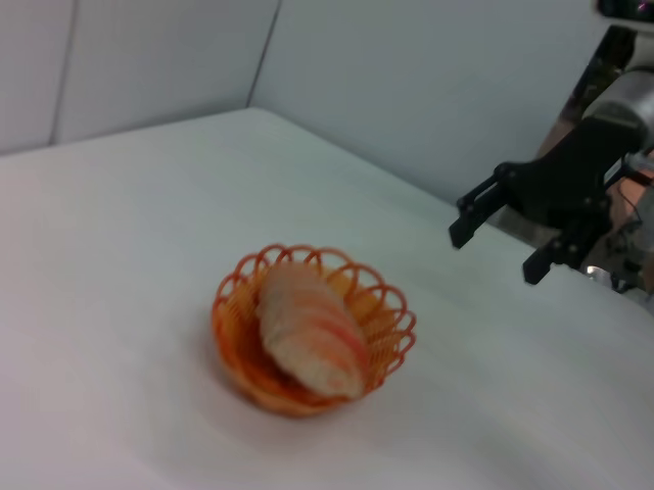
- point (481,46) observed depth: 30.4 inches
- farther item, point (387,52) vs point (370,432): point (387,52)
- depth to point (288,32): 33.4 inches
